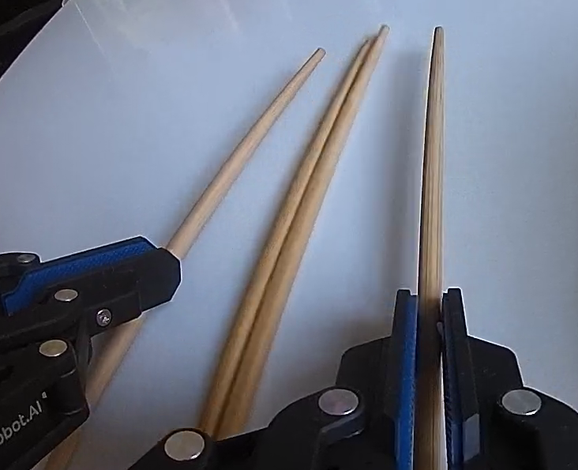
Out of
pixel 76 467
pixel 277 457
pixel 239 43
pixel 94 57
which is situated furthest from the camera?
pixel 94 57

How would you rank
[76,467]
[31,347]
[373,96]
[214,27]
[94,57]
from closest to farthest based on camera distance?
[31,347] → [76,467] → [373,96] → [214,27] → [94,57]

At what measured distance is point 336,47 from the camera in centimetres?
23.5

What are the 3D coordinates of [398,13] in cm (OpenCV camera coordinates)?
(5.4, -11.9, 23.7)

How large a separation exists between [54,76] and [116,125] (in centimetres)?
14.5

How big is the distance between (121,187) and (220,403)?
0.13 meters

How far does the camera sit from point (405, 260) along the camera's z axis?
6.03 inches

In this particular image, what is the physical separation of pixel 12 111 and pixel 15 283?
0.29m

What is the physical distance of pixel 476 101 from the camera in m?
0.18

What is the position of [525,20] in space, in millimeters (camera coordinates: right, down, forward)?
(112, -107, 202)

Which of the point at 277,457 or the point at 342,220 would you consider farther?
the point at 342,220

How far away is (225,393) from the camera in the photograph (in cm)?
14.7

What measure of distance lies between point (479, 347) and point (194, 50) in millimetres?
254

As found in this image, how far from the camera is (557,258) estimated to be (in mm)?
133

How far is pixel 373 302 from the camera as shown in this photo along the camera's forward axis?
0.15 metres

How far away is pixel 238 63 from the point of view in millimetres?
256

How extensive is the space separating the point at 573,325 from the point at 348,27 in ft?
0.63

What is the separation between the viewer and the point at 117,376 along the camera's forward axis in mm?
169

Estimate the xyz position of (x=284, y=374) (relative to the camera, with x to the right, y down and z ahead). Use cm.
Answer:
(-0.3, 4.2, 14.7)

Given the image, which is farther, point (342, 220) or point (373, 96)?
point (373, 96)

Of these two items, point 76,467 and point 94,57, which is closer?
point 76,467

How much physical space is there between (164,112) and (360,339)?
171 mm

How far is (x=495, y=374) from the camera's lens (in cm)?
8.6
